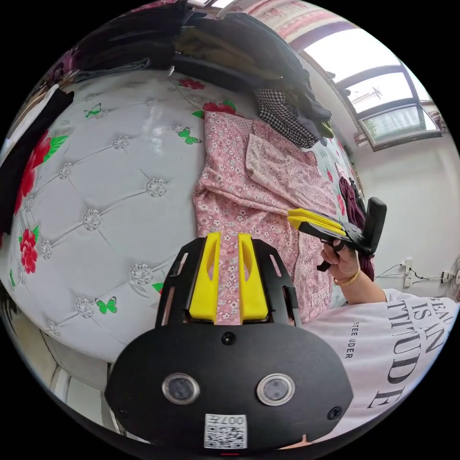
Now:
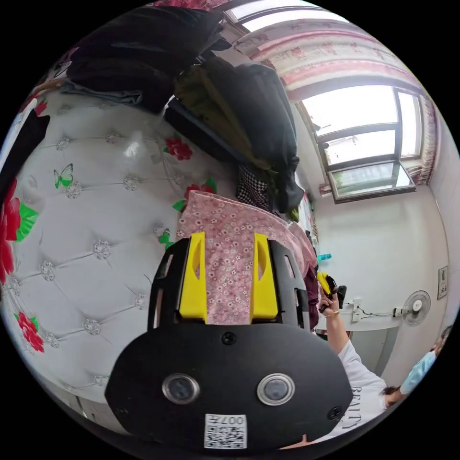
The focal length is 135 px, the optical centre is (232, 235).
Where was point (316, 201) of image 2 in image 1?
[354, 153]
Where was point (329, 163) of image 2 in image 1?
[357, 111]
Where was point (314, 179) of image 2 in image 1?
[346, 129]
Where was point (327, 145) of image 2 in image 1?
[349, 92]
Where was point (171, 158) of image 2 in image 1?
[185, 88]
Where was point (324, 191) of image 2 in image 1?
[360, 140]
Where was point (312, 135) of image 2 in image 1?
[329, 82]
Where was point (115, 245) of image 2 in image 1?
[134, 136]
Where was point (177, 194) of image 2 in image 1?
[195, 106]
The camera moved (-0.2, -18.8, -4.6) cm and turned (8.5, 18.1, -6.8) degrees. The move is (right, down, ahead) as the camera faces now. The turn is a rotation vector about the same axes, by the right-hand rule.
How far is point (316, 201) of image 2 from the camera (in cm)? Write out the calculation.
Match in image 1: (354, 153)
Lens distortion: too large to triangulate
Depth by eye ≈ 188.9 cm
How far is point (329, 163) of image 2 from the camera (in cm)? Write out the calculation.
Match in image 1: (357, 111)
Lens distortion: too large to triangulate
Depth by eye ≈ 146.4 cm
